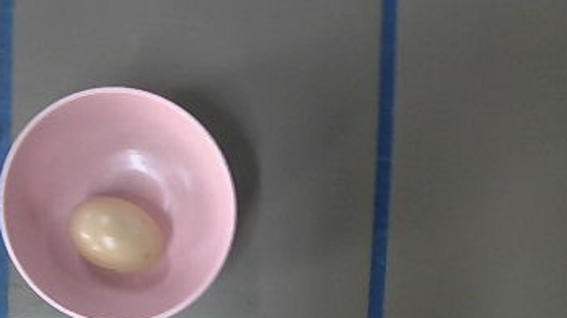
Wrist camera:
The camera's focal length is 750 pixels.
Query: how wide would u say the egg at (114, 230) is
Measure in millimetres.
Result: Approximately 43 millimetres.
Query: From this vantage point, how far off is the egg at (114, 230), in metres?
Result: Approximately 0.451 metres.
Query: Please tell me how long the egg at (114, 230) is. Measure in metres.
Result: Approximately 0.063 metres.
